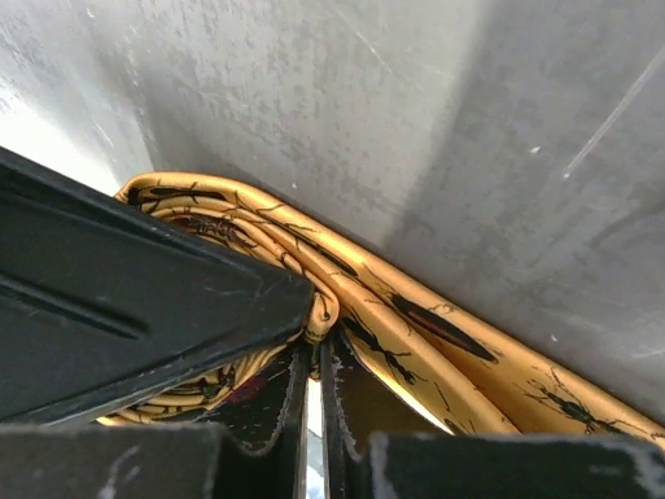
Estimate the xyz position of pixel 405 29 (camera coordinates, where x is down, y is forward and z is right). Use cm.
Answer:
(-2.7, 6.2, 0.9)

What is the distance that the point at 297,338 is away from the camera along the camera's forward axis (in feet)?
0.389

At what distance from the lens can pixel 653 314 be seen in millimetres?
71

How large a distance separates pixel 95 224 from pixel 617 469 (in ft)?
0.349

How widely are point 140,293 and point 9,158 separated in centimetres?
3.9

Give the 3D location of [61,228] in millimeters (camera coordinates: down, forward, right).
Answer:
(-4, 109, -59)

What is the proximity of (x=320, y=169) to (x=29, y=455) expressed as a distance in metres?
0.071

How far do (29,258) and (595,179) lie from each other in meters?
0.106

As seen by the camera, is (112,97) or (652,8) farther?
(112,97)

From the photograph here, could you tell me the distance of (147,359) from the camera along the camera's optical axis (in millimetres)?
101

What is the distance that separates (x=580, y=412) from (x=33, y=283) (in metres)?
0.110

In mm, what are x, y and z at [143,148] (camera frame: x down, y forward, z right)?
(-28, 140, -52)

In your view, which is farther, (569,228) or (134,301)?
(134,301)

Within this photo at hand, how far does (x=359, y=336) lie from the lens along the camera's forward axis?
114mm

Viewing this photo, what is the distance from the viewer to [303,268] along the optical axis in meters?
0.116

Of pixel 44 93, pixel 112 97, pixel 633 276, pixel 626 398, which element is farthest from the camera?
pixel 44 93

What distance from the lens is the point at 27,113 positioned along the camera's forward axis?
18.3 centimetres

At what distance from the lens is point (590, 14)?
0.157ft

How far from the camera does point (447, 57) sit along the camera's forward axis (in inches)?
2.40

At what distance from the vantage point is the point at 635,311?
73 millimetres

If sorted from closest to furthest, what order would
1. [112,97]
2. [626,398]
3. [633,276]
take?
[633,276] → [626,398] → [112,97]

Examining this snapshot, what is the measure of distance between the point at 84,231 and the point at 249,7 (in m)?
0.063

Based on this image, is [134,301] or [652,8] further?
[134,301]
